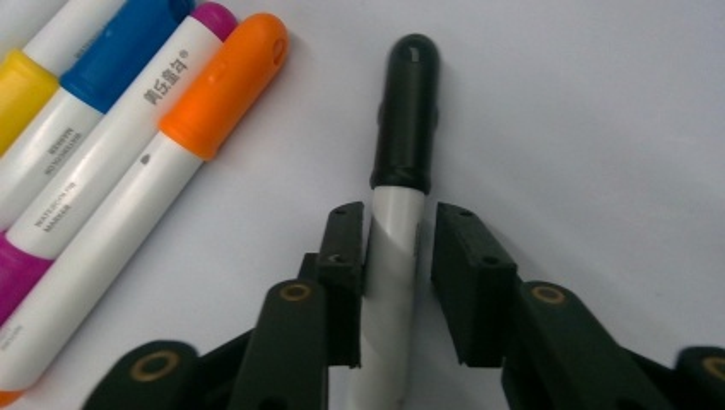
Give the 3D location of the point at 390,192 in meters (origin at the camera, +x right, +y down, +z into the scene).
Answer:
(0.007, -0.003, 0.096)

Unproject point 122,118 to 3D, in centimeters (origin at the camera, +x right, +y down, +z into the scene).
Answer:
(-6.9, -2.5, 10.6)

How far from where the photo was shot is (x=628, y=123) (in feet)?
0.379

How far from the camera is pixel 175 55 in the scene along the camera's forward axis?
107mm

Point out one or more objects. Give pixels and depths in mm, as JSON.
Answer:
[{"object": "black cap", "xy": [407, 110], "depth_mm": 107}, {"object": "orange marker", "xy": [218, 84], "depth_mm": 106}]

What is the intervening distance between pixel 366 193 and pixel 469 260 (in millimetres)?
50

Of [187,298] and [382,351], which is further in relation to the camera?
[187,298]

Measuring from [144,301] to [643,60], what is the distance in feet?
0.568

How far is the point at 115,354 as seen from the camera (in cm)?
11.0

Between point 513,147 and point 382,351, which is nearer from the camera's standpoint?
point 382,351

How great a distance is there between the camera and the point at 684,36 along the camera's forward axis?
11.8cm

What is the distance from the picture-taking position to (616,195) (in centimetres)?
11.3

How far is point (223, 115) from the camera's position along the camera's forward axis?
0.352 ft

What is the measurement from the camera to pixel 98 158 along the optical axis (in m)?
0.105

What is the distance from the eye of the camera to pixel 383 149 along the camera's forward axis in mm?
108

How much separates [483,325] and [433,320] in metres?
0.041

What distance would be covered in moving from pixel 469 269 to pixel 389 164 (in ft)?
0.144
